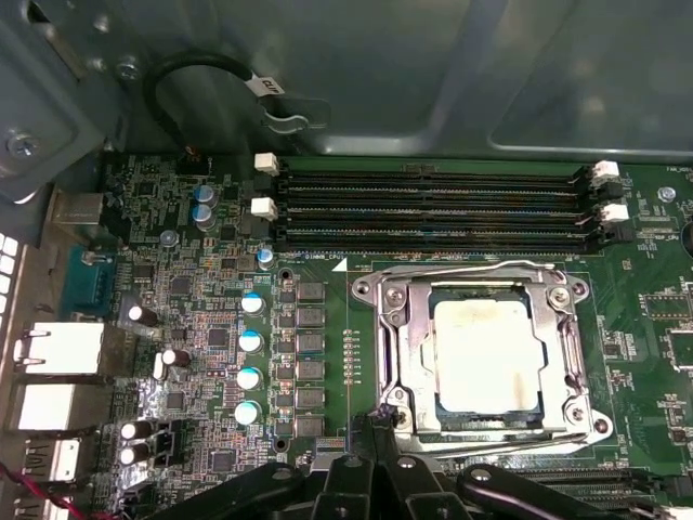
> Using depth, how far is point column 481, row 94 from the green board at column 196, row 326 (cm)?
Roughly 14.5 centimetres.
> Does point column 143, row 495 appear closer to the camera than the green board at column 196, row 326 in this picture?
Yes.
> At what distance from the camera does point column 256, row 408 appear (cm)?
It's roughly 15.8 centimetres from the lens.
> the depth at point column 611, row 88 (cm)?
About 16.0 centimetres from the camera.
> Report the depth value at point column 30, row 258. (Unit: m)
0.144 metres or so.
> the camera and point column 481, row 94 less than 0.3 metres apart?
Yes.
